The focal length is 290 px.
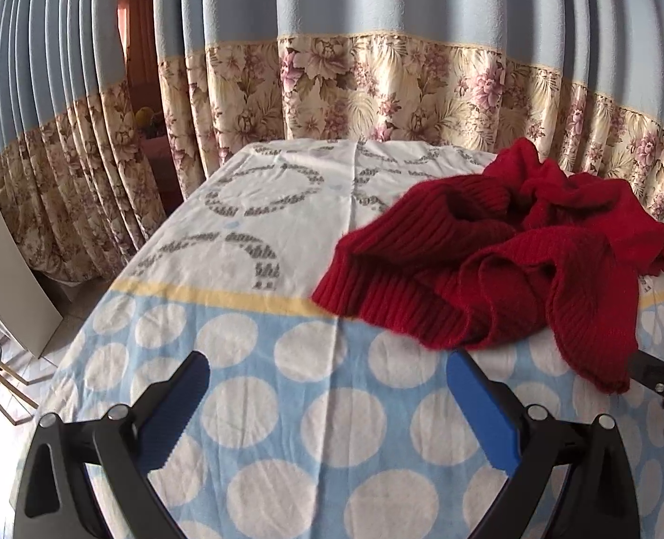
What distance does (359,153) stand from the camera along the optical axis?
0.484 m

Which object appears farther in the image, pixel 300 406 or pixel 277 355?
pixel 277 355

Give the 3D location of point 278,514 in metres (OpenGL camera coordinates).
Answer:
(-0.026, -0.122, -0.104)

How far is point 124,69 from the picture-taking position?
60.2cm

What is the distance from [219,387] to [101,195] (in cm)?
108.1

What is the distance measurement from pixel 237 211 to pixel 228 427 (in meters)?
0.254

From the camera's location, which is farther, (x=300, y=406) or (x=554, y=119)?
(x=554, y=119)

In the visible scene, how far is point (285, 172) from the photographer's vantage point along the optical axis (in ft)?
1.379

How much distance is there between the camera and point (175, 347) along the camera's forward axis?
183 mm

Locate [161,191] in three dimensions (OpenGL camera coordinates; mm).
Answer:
(-703, 319, -1017)

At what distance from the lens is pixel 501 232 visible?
206 millimetres

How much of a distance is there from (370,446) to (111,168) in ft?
3.605

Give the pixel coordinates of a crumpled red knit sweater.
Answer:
(505,259)

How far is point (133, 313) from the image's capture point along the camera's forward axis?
20.6 centimetres

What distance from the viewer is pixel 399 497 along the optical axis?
11.0 centimetres

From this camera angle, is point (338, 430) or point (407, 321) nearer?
point (338, 430)

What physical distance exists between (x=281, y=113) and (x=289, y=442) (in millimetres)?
828

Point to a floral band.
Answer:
(373,89)

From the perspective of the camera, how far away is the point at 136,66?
6.244 ft
